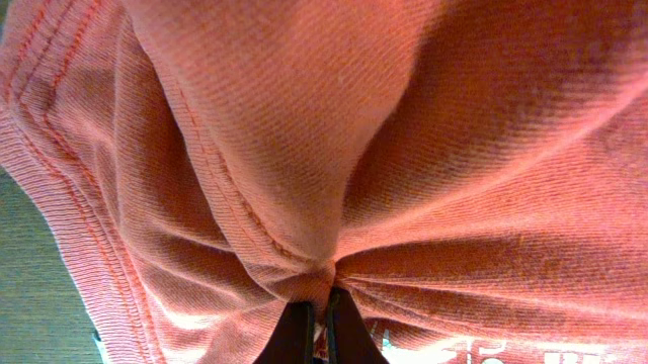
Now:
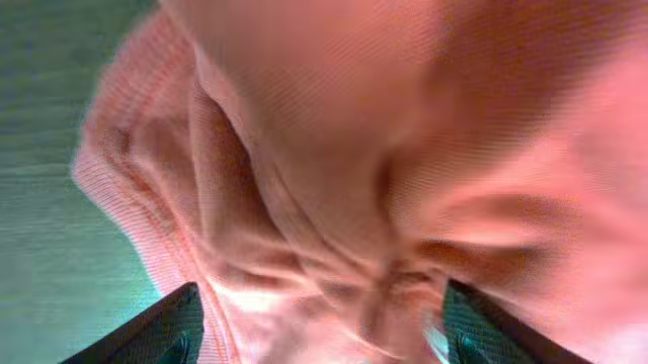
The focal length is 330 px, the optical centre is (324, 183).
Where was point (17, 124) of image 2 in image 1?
out of view
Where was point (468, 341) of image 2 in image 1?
on the gripper
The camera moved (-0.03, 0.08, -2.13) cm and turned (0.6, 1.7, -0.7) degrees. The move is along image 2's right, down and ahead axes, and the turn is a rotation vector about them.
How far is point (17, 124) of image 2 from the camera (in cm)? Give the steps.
Same point in image 1: out of view, so can't triangulate
Depth: about 11.6 cm
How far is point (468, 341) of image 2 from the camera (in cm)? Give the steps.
Same point in image 1: it moves with the camera, so can't triangulate
Depth: about 8.0 cm
